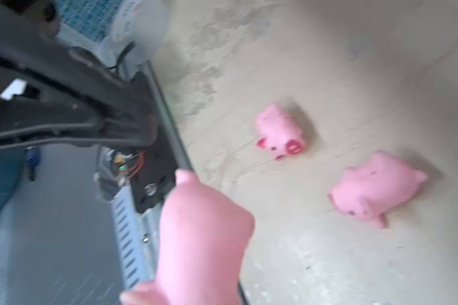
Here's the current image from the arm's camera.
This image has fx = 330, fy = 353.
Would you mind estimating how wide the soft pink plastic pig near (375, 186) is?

Just about 0.039 meters.

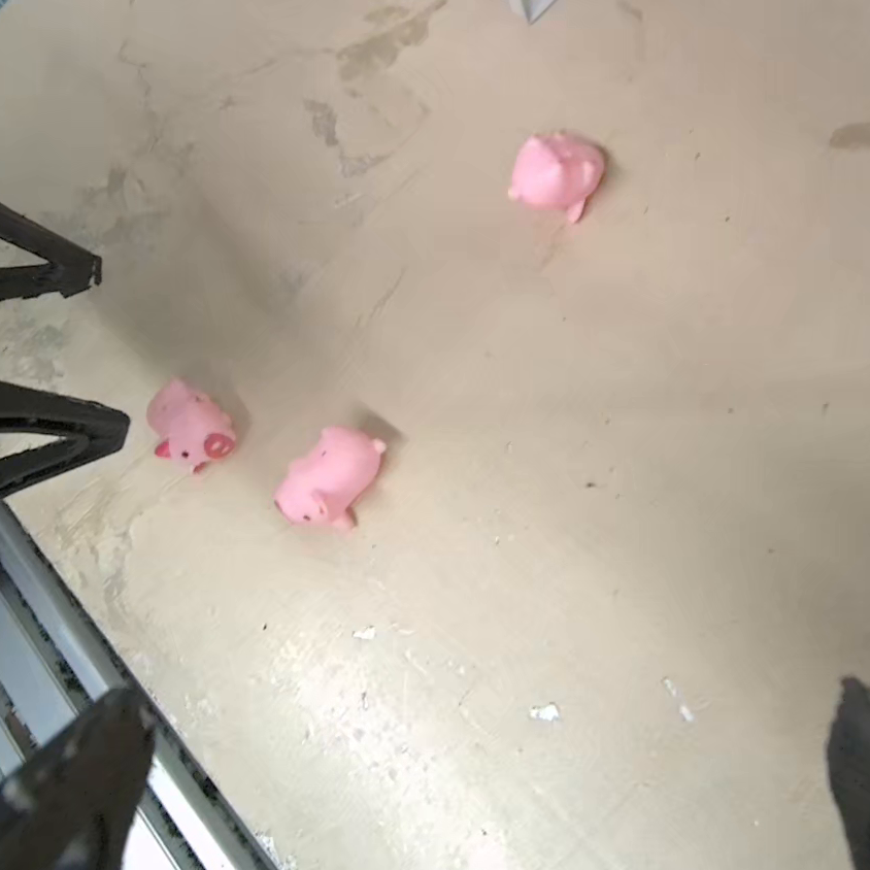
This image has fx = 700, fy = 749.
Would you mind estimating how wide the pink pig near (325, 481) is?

Just about 0.032 meters.

